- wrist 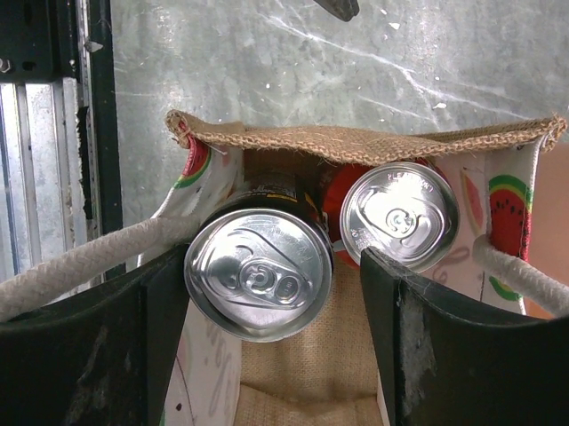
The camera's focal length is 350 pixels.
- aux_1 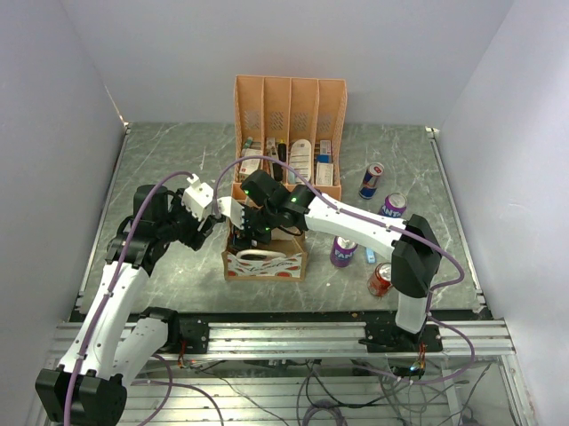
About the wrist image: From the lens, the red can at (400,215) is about 6.2 inches away.
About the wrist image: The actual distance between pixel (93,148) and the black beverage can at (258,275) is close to 8.7 inches.
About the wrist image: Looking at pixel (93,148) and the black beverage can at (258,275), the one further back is pixel (93,148).
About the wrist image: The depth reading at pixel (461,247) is 6.4 inches.
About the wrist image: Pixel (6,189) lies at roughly 11.0 inches from the camera.
